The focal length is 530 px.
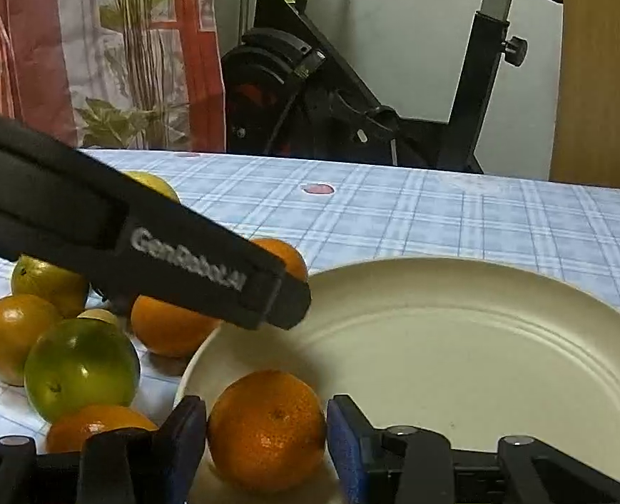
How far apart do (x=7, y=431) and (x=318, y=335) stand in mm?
145

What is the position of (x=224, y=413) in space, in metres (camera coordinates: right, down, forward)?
(-0.022, 0.042, 0.134)

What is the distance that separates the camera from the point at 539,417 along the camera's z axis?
191 millimetres

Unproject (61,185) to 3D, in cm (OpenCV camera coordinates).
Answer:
(-4.1, -1.1, 8.1)

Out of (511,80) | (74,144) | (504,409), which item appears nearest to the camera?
(504,409)

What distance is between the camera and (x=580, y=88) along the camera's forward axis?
530mm

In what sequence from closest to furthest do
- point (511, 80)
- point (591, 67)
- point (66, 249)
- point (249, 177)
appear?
point (66, 249) < point (249, 177) < point (591, 67) < point (511, 80)

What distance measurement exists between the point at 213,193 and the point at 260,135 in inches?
37.33

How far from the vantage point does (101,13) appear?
98.2cm

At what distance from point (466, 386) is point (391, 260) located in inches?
3.03

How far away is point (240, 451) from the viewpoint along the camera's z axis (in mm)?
128

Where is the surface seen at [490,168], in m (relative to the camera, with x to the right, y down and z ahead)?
(0.453, -0.211, 1.271)

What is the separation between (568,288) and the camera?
23.2 cm

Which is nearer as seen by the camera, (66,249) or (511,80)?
(66,249)

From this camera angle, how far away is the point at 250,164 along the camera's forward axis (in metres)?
0.51

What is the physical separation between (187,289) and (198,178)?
15.08 inches

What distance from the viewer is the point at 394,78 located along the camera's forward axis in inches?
54.42

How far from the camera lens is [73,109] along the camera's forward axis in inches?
39.91

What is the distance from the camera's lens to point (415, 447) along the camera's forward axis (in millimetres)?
93

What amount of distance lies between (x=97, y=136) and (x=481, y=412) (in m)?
1.07

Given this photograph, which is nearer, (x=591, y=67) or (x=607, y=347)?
(x=607, y=347)

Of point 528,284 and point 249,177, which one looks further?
point 249,177

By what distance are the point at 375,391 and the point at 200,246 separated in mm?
129
